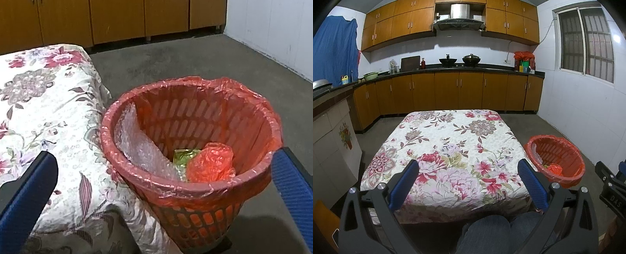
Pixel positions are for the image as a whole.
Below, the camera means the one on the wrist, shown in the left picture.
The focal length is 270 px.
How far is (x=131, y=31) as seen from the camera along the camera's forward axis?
1.961 m

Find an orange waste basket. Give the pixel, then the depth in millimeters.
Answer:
[252, 141], 464 millimeters

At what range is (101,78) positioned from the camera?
1.643 metres

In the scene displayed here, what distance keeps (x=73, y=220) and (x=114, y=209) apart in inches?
2.07

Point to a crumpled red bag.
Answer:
[211, 163]

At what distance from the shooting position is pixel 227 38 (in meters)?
2.172

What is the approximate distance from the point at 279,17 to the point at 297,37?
208 mm

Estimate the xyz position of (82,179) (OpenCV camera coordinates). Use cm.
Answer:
(-9.2, 6.8, 32.4)

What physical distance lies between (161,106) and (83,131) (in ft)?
0.606

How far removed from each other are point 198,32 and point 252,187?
7.132 ft

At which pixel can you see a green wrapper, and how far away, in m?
(182, 157), 0.579 m

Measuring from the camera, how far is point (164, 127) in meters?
0.552

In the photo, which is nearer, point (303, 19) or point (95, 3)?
point (303, 19)

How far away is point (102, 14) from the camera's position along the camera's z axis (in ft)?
5.903

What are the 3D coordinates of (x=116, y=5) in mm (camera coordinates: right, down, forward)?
(-299, -878, 1792)

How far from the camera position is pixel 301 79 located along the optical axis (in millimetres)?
1540

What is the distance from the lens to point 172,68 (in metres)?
1.726

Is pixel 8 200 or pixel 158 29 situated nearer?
pixel 8 200

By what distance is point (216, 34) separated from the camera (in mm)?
2250

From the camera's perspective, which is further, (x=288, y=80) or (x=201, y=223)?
(x=288, y=80)
